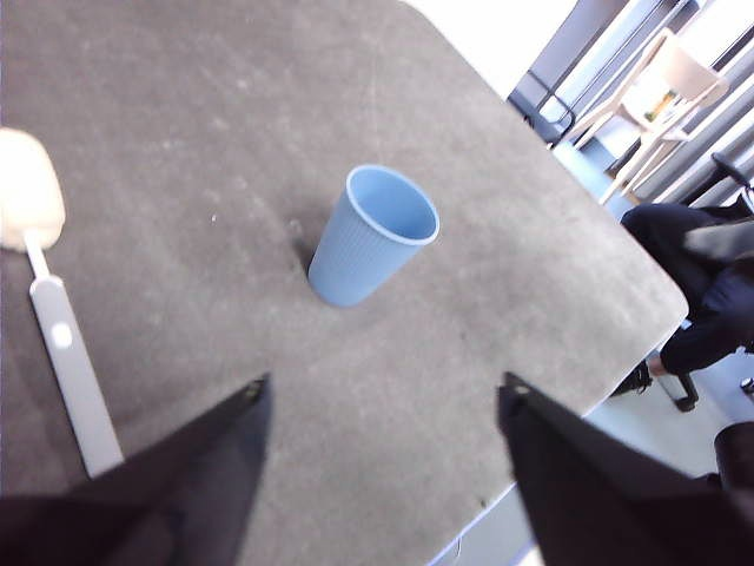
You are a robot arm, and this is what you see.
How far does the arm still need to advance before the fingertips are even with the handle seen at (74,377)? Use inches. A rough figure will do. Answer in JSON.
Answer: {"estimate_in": 7}
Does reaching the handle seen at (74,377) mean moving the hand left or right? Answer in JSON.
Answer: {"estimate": "left"}
